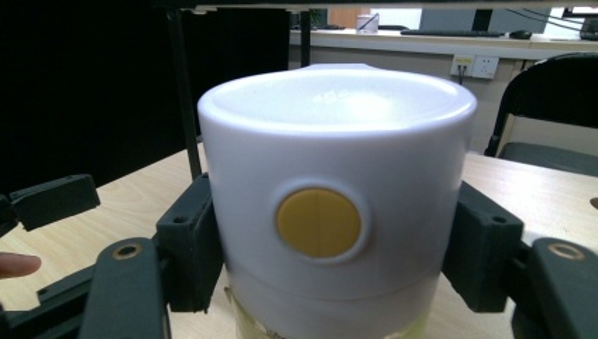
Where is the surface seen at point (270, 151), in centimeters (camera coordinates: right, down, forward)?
(-0.4, -0.2, 4.3)

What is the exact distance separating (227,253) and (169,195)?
33.5 cm

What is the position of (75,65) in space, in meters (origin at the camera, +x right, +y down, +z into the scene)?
(-0.725, -0.334, 0.989)

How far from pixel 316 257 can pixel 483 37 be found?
165.4 cm

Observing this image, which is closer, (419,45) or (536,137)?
(536,137)

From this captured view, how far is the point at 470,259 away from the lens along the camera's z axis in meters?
0.068

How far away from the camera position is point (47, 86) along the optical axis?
3.053 ft

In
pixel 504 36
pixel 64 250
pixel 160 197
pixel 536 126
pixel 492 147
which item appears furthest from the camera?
pixel 504 36

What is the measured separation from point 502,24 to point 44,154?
6.715 ft

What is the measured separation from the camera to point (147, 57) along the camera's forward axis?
120.2 cm

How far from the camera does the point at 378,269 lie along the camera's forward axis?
0.050 meters

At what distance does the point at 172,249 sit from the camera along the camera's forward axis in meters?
0.064

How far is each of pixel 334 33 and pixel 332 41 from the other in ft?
0.145

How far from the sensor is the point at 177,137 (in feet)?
4.438

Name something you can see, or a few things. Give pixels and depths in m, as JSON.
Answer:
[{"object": "lid", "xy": [336, 100], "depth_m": 0.053}]

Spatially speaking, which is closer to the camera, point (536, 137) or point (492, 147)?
point (492, 147)

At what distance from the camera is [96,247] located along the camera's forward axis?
0.935ft

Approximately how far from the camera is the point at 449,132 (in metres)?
0.044
